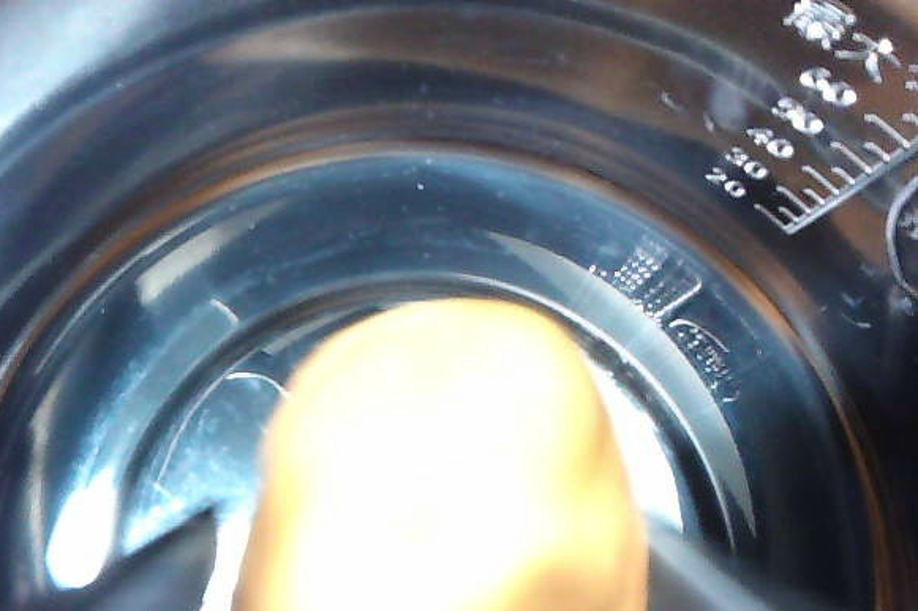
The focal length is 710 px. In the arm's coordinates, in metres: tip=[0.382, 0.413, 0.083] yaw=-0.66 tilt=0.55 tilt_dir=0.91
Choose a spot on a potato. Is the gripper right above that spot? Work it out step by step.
Potato: at (436, 545)
Spot straight below the gripper: (424, 514)
Error right in the image ≈ 0.001 m
Error up in the image ≈ -0.004 m
Image right, in the arm's axes = (cos(yaw), sin(yaw)) = (cos(-0.66), sin(-0.66)) = (0.790, -0.613)
Image up, in the arm's axes = (-sin(yaw), cos(yaw)) = (0.613, 0.790)
Move = error right × image right + error up × image up = 0.001 × (0.790, -0.613) + (-0.004) × (0.613, 0.790) = (-0.002, -0.004) m
Target = tip + move = (0.382, 0.413) + (-0.002, -0.004) = (0.380, 0.409) m
Distance to move = √((-0.002)² + (-0.004)²) = 0.004 m
Lined up (within 0.02 m)? 0.004 < 0.02, so yes
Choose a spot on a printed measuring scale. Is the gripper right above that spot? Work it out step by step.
Printed measuring scale: at (831, 111)
Spot straight below the gripper: (424, 514)
Error right in the image ≈ 0.057 m
Error up in the image ≈ 0.057 m
Image right, in the arm's axes = (cos(yaw), sin(yaw)) = (cos(-0.66), sin(-0.66)) = (0.790, -0.613)
Image up, in the arm's axes = (-sin(yaw), cos(yaw)) = (0.613, 0.790)
Move = error right × image right + error up × image up = 0.057 × (0.790, -0.613) + 0.057 × (0.613, 0.790) = (0.080, 0.010) m
Target = tip + move = (0.382, 0.413) + (0.080, 0.010) = (0.462, 0.423) m
Distance to move = √(0.080² + 0.010²) = 0.081 m
Lined up (within 0.02 m)? 0.081 ≥ 0.02, so no
